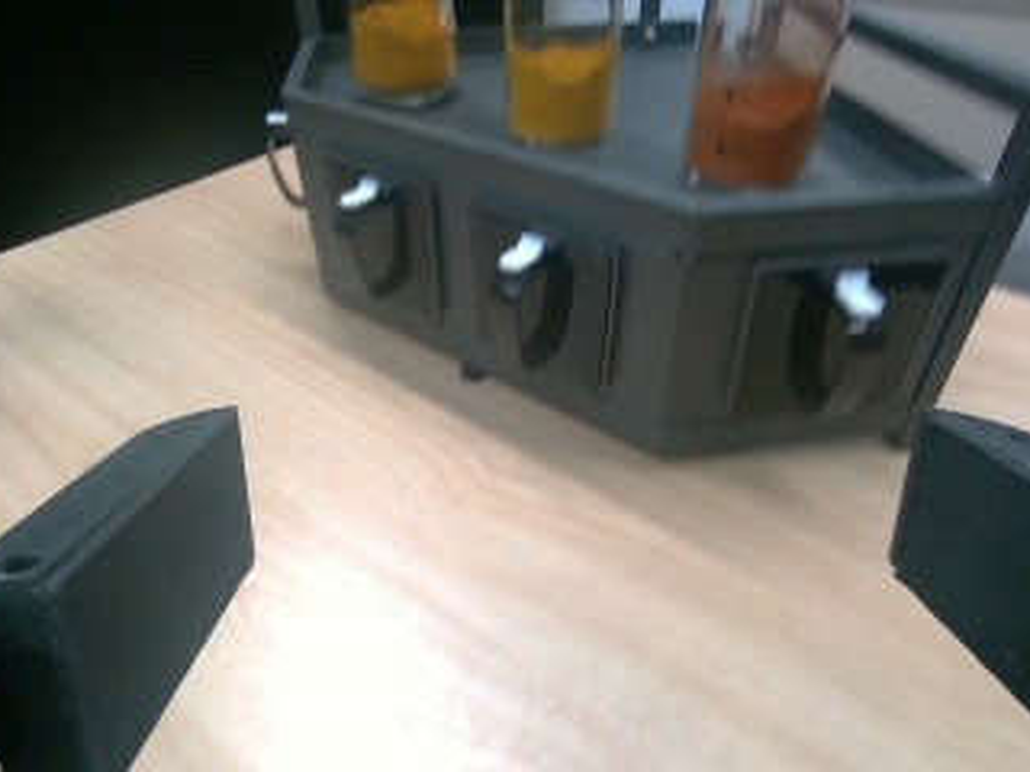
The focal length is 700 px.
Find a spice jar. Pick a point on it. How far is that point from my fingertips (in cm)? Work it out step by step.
Where the fingertips would meet: pixel (563, 427), depth: about 11.2 cm
Spice jar: pixel (410, 49), depth: about 39.8 cm
Forward = object depth - fingertip depth = 39.8 - 11.2 = 28.6 cm
Right of the fingertips: about -6.4 cm
Down from the fingertips: about -19.9 cm
Straight-line distance = sqrt(forward^2 + right^2 + down^2) = sqrt(28.6^2 + (-6.4)^2 + (-19.9)^2) = 35.4 cm
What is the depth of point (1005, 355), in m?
0.414
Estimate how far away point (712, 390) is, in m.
0.321
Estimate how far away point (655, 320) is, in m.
0.299
